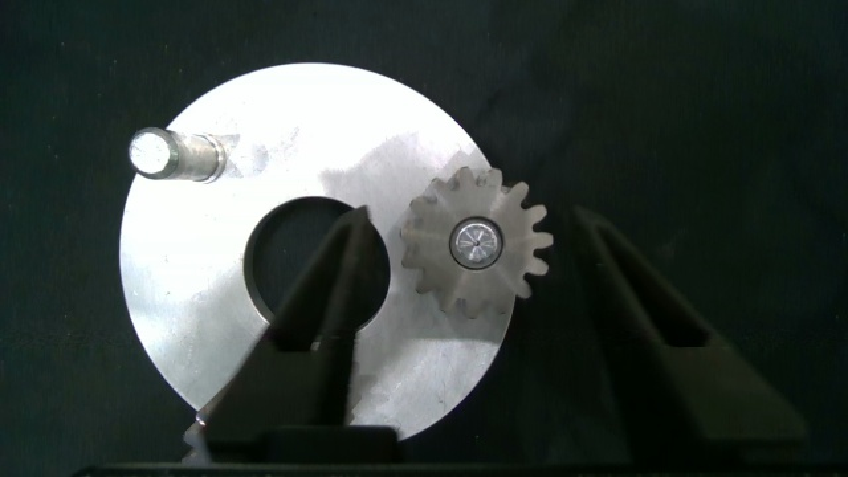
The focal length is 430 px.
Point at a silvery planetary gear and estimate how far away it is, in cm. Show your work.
Location: (469, 236)
Edges: (402, 236), (544, 248)
Apparent size = √((544 - 402)² + (248 - 236)²) = 143 px
True size ≈ 3.7 cm
Distance from the camera = focal length · true size / apparent size = 430 · 3.7 / 143 = 11.1 cm
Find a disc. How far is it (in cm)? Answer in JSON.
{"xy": [327, 133], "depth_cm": 14.3}
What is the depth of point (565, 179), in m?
0.15
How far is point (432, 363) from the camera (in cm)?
15.3
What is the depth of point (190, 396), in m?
0.16
